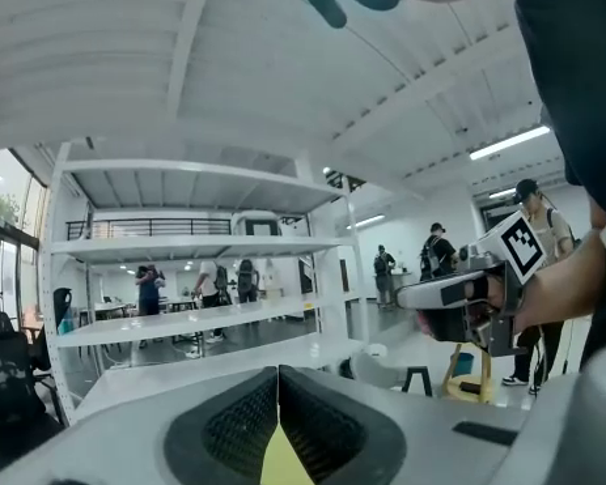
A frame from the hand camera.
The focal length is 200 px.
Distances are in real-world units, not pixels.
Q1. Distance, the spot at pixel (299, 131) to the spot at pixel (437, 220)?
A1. 3713 millimeters

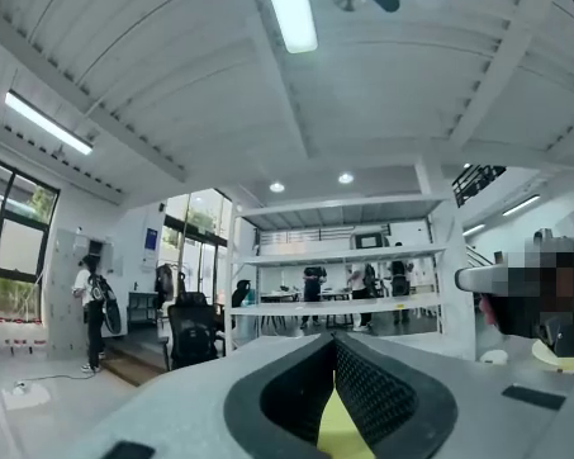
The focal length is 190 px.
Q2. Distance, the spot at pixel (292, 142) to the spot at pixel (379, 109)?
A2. 1072 millimeters

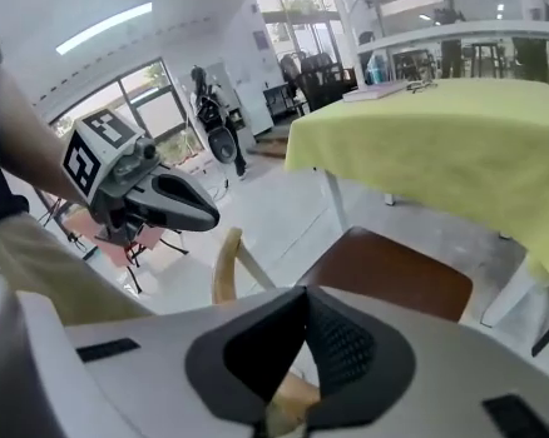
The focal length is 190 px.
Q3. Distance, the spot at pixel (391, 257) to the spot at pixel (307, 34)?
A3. 6002 millimeters

